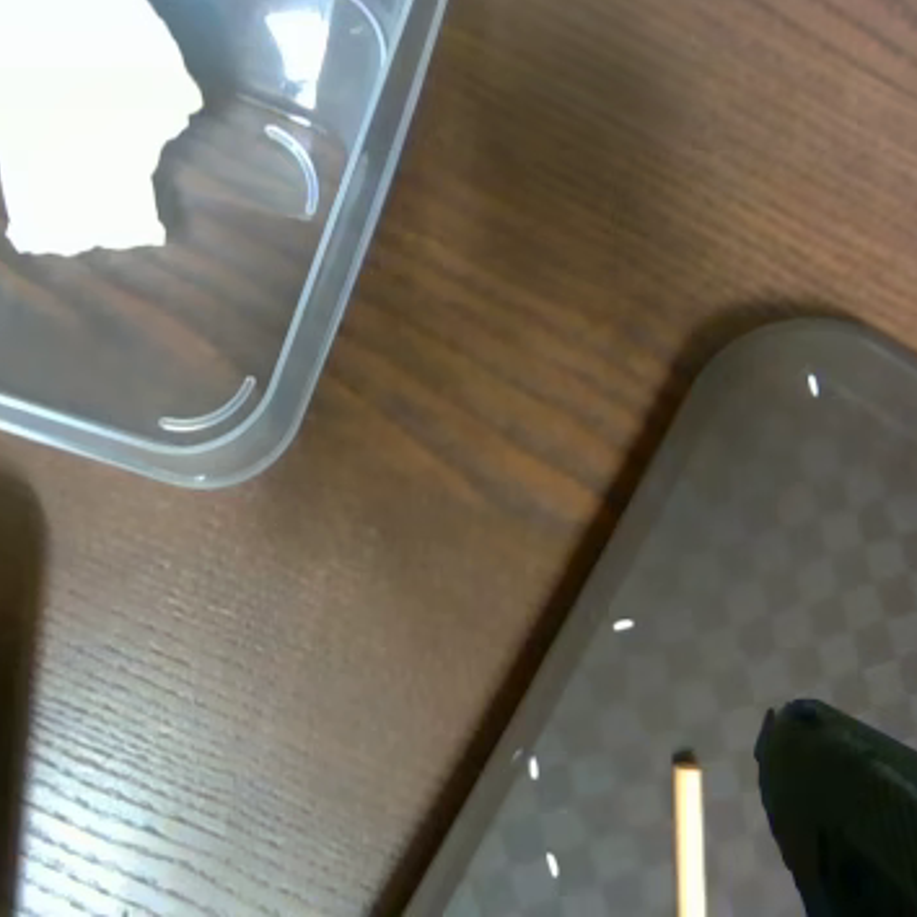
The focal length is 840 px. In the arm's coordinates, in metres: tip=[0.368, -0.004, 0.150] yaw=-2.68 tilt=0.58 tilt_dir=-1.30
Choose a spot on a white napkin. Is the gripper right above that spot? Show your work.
White napkin: pixel (63, 53)
Where the gripper would land: (295, 623)
Error right in the image ≈ -0.066 m
Error up in the image ≈ 0.151 m
Image right, in the arm's axes = (cos(yaw), sin(yaw)) = (cos(-2.68), sin(-2.68)) = (-0.895, -0.445)
Image up, in the arm's axes = (-sin(yaw), cos(yaw)) = (0.445, -0.895)
Move = error right × image right + error up × image up = -0.066 × (-0.895, -0.445) + 0.151 × (0.445, -0.895) = (0.126, -0.106) m
Target = tip + move = (0.368, -0.004) + (0.126, -0.106) = (0.494, -0.110) m
Length of the move = √(0.126² + (-0.106)²) = 0.165 m
Lined up (within 0.02 m)? 0.165 ≥ 0.02, so no
